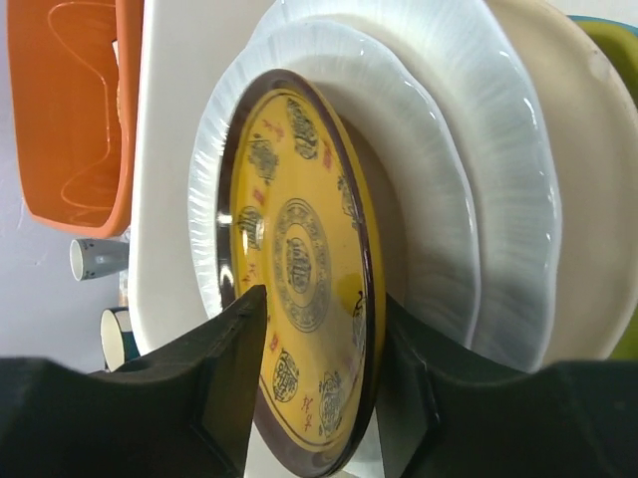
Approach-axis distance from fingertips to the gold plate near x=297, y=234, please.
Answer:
1.7 centimetres
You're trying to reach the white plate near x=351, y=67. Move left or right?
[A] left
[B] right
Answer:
B
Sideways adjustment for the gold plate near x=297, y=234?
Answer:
left 0.7 centimetres
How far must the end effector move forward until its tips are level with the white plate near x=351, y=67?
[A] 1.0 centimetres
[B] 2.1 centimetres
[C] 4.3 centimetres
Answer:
C
